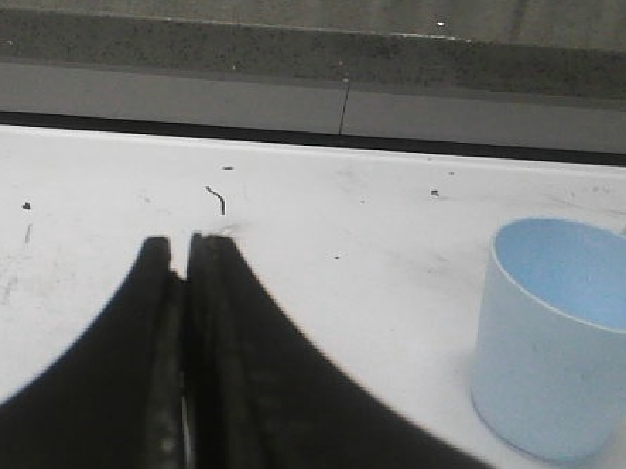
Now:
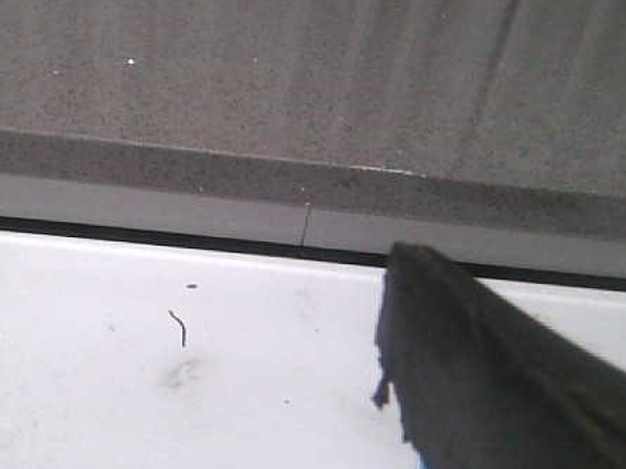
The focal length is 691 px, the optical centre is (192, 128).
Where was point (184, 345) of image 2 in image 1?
[223, 213]
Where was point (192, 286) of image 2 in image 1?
[228, 167]
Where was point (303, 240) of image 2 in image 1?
[341, 129]
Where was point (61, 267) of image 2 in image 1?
[91, 153]
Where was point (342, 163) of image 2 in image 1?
[382, 32]
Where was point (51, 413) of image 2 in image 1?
[88, 266]
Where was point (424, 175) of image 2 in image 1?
[469, 40]
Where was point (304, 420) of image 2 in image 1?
[356, 272]
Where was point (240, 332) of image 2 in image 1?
[282, 203]
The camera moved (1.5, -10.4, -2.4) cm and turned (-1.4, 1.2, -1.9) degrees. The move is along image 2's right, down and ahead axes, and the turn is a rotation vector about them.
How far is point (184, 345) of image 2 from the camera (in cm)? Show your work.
Same point in image 1: (223, 213)
Lens distortion: small
Corrected for the turn = (223, 213) rotated by (1.4, -1.2, 1.9) degrees = (206, 197)
Disparity in y = 197 − 345 = -148 px
Pixels from centre = 197 − 128 = 69 px
Depth = (focal length × move down − pixels from centre × move ahead) ÷ disparity = (691 × (-10.4) − 69 × (-2.4)) ÷ (-148) = (-7186.4 − (-165.6)) ÷ (-148) = -7020.8 ÷ (-148) = 47.4 cm
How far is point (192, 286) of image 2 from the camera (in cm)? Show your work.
Same point in image 1: (228, 167)
Lens distortion: small
Corrected for the turn = (228, 167) rotated by (1.4, -1.2, 1.9) degrees = (212, 151)
Disparity in y = 151 − 286 = -135 px
Pixels from centre = 151 − 128 = 23 px
Depth = (focal length × move down − pixels from centre × move ahead) ÷ disparity = (691 × (-10.4) − 23 × (-2.4)) ÷ (-135) = (-7186.4 − (-55.2)) ÷ (-135) = -7131.2 ÷ (-135) = 52.8 cm
